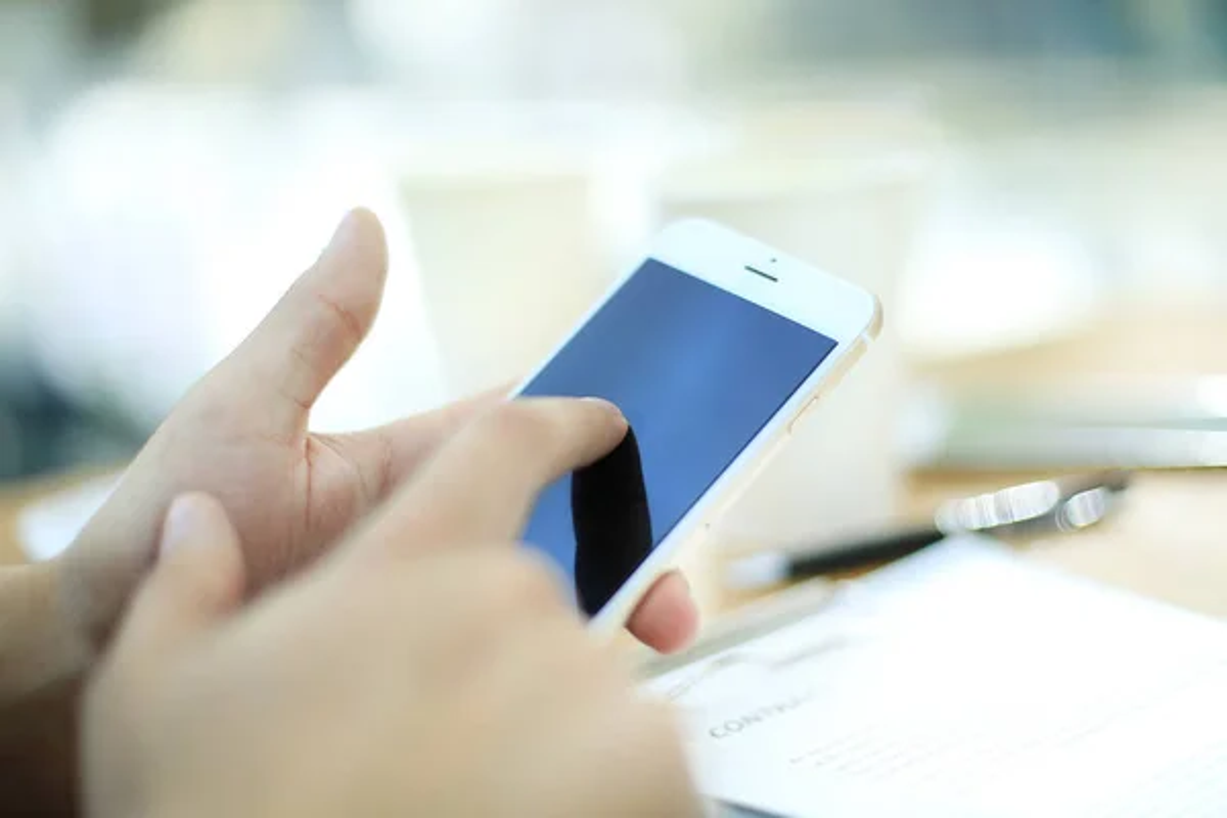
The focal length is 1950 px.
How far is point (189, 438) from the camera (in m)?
0.498
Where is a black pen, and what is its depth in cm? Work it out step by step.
Location: (947, 520)
Endpoints: (726, 581), (1127, 483)
Size in the image = √((1127 − 726)² + (581 − 483)²) = 413 px
True size ≈ 13.2 cm
Distance = focal length × true size / size in the image = 1950 × 13.2 / 413 = 62.3 cm
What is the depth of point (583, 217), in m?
0.643
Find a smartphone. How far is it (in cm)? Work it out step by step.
Location: (696, 387)
Endpoints: (569, 575), (786, 256)
Size in the image = √((786 − 569)² + (575 − 256)²) = 386 px
True size ≈ 10.4 cm
Distance = focal length × true size / size in the image = 1950 × 10.4 / 386 = 52.5 cm
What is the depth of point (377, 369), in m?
0.821
